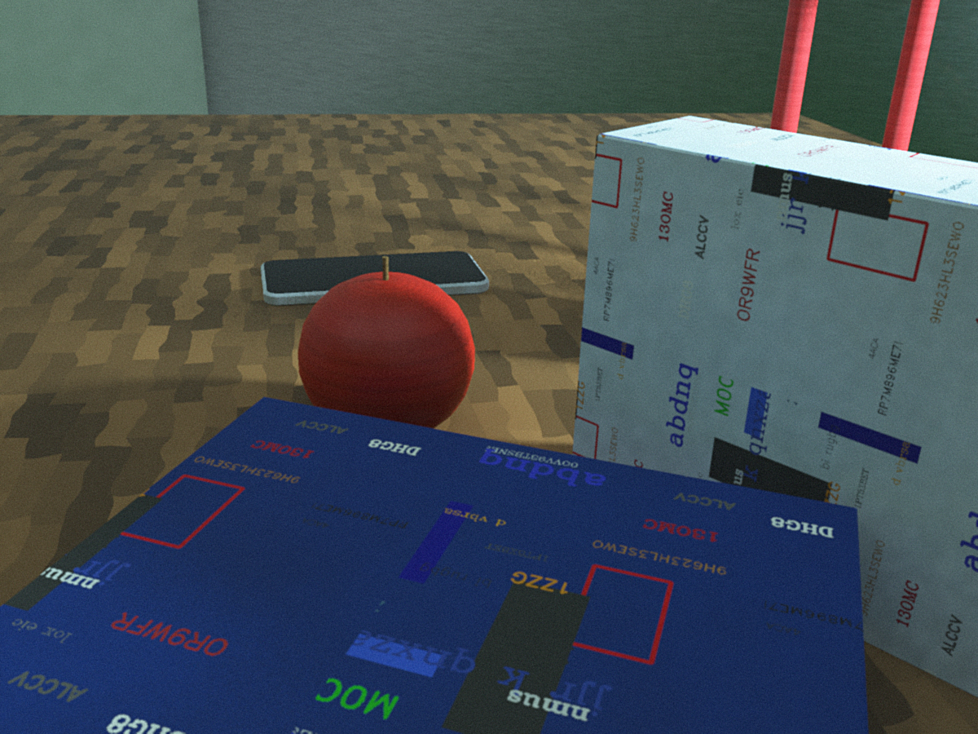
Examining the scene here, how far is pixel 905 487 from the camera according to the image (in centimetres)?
28.4

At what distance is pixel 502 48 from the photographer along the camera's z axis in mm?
3061

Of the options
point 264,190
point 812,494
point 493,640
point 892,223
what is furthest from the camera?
point 264,190

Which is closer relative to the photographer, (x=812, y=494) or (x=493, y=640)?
(x=493, y=640)

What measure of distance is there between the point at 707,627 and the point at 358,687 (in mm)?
87

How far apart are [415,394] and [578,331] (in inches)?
7.21

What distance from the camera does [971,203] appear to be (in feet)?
0.820

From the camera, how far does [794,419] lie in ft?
0.995

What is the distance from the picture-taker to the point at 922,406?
273 millimetres

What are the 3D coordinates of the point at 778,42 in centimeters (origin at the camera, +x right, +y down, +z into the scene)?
(80.9, -90.4, 260.9)

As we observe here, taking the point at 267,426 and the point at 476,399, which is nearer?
the point at 267,426

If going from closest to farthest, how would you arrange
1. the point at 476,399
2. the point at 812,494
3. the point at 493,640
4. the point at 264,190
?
the point at 493,640, the point at 812,494, the point at 476,399, the point at 264,190

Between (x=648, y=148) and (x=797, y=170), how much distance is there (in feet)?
0.172

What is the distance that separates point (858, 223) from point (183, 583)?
212mm

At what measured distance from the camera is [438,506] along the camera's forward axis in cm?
28.0

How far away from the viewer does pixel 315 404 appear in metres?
0.404

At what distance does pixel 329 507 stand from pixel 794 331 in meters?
0.154

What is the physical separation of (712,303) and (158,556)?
189 millimetres

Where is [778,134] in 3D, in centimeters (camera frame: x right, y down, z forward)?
(10.3, -8.3, 33.4)

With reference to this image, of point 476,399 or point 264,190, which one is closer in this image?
point 476,399

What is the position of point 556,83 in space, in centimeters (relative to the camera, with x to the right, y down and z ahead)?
(21.6, -91.0, 300.3)

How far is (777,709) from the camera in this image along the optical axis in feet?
0.686

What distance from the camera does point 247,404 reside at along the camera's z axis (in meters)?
0.452
